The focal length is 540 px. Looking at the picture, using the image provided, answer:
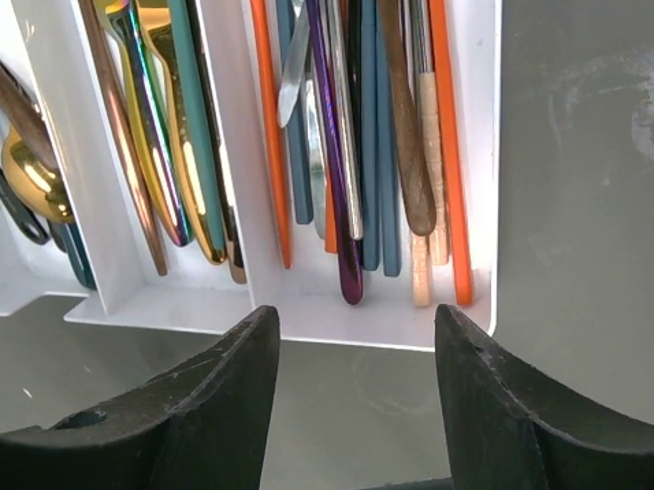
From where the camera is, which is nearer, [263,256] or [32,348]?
[263,256]

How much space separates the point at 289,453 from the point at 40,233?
0.184 m

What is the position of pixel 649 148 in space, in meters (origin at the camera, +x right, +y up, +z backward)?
(0.121, 0.036, -0.192)

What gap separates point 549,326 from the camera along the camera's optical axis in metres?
0.234

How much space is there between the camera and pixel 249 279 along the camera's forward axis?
233 millimetres

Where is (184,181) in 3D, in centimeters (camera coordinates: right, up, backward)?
(-6.4, 2.9, -24.8)

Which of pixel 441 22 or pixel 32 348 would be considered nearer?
pixel 441 22

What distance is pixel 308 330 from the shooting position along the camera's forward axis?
236 mm

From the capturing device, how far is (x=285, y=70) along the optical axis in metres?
0.213

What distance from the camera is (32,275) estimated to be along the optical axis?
0.310 m

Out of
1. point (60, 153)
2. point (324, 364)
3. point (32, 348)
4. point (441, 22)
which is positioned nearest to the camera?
point (441, 22)

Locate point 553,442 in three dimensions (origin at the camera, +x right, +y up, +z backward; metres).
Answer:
(0.026, -0.023, -0.059)

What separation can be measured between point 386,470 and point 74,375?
0.203 m

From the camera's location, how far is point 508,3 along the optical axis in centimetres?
18.7

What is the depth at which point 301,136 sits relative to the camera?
0.226m

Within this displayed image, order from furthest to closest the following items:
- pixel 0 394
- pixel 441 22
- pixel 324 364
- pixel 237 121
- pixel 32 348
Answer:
pixel 0 394, pixel 32 348, pixel 324 364, pixel 237 121, pixel 441 22

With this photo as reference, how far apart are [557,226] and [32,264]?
10.93 inches

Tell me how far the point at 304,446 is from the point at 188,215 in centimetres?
15.2

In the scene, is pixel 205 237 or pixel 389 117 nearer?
pixel 389 117

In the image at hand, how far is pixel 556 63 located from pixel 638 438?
165 mm

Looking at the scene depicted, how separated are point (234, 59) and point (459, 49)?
8.6 cm

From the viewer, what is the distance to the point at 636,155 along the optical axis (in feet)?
0.638

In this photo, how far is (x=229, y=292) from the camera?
27.3 centimetres
